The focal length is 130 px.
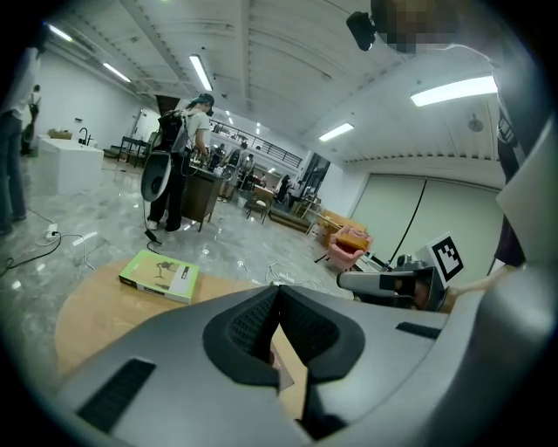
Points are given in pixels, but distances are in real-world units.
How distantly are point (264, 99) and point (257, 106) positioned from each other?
458mm

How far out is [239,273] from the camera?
127.4 cm

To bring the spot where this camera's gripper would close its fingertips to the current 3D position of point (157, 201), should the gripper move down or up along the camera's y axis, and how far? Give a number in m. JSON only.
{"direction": "up", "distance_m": 0.267}

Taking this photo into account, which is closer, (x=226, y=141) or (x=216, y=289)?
(x=216, y=289)

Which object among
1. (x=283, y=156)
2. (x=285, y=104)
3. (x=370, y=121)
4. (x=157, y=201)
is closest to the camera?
(x=157, y=201)

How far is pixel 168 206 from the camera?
4.069 ft

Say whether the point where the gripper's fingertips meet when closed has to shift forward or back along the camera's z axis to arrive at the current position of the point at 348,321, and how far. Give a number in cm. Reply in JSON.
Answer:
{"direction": "back", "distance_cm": 5.6}

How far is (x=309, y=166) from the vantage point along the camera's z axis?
5165 millimetres

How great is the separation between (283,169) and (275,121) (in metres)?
1.808

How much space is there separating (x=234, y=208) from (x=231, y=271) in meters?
2.584

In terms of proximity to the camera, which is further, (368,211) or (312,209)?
(312,209)

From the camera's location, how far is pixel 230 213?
3.021 m

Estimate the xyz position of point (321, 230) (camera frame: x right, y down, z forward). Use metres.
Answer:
(1.363, 0.278, 3.943)

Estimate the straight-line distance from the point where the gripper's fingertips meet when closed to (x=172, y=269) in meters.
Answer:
0.492

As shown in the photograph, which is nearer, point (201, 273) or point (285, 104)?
point (201, 273)

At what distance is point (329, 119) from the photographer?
2688 mm

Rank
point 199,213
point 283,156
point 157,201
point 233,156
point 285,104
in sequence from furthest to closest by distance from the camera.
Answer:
1. point 283,156
2. point 233,156
3. point 285,104
4. point 199,213
5. point 157,201

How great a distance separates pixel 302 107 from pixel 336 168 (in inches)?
126.26

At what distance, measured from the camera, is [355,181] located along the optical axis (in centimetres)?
406.2

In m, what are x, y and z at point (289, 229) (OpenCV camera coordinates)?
(0.392, 0.249, 4.014)

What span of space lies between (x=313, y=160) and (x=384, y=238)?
156.55 inches

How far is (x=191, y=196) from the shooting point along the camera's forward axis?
1.480 m

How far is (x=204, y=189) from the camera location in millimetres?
1494

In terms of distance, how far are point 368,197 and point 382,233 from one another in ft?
4.238

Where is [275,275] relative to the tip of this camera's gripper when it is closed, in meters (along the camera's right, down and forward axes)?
(-0.032, 0.597, 1.398)

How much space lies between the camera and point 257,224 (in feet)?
10.165

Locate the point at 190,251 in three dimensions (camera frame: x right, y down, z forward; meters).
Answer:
(-0.904, 0.313, 1.218)
